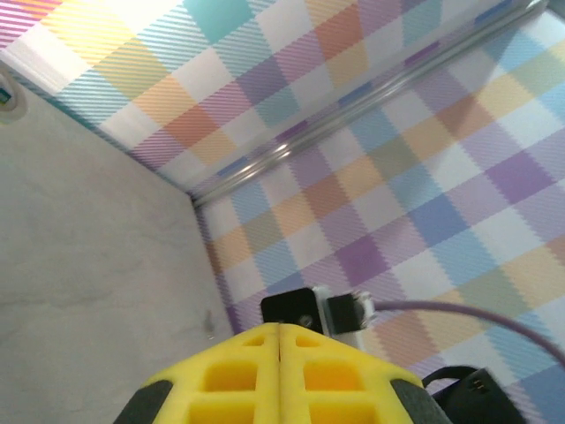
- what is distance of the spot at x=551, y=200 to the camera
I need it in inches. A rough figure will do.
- Close to 26 in.
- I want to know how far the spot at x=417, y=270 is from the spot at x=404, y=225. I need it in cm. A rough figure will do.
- It's about 10 cm.
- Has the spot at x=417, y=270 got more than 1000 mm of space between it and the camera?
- No.
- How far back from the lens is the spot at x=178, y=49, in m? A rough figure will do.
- 0.58 m.
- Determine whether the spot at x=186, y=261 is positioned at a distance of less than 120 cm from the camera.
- Yes.
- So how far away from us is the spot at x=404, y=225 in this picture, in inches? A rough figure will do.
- That's 29 in.
